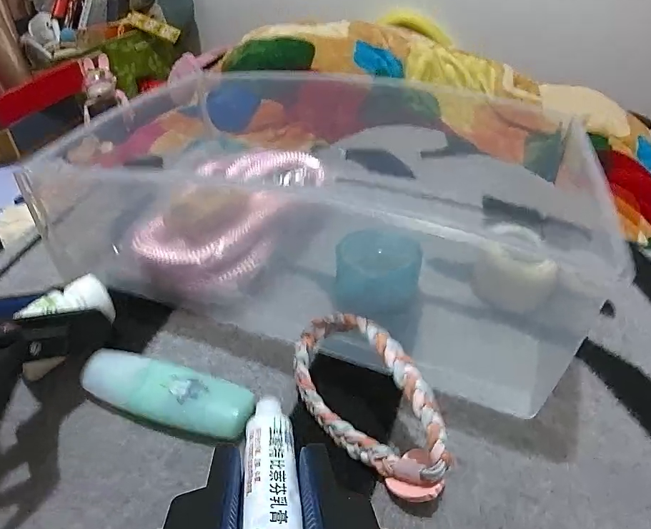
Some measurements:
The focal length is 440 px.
(1) Could you estimate how far the mint bottle near (170, 392) is from the camera? Tell me briefly.
Solution: Looks like 5.7 inches.
(2) Please tell me the depth of pixel (337, 59) as seen from the camera. Tell me briefly.
Solution: Pixel (337, 59) sits about 28.0 inches away.
(3) How much farther away does pixel (30, 244) sit than pixel (592, 470)? Tell me briefly.
Solution: By about 5.4 inches.
